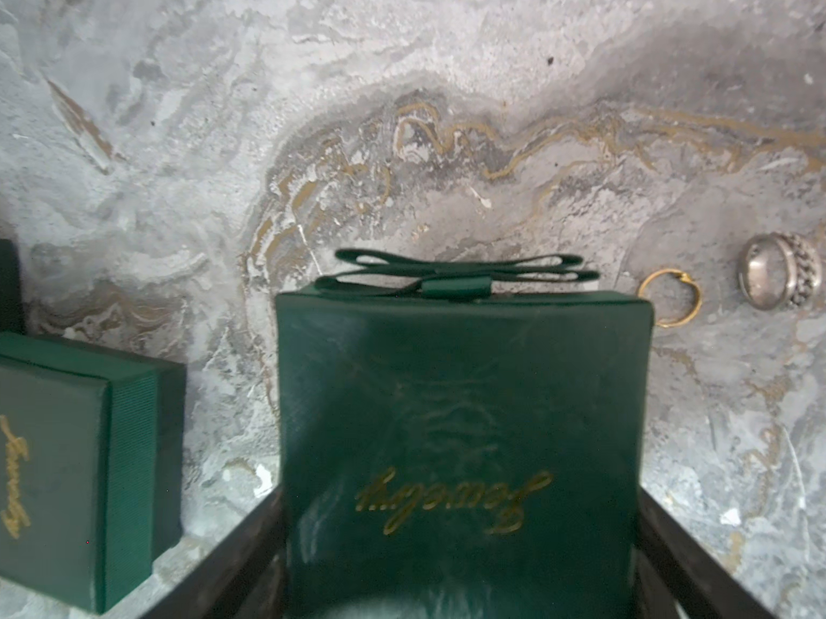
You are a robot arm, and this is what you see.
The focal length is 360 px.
**Is the tool tip left of the green lift-off lid box near x=72, y=450? Write 1 for yes and 0 for no.**
0

**Moving forward 5.4 cm along where it's aimed, does the hand stay short of the green lift-off lid box near x=72, y=450? Write 1 for yes and 0 for no.**
0

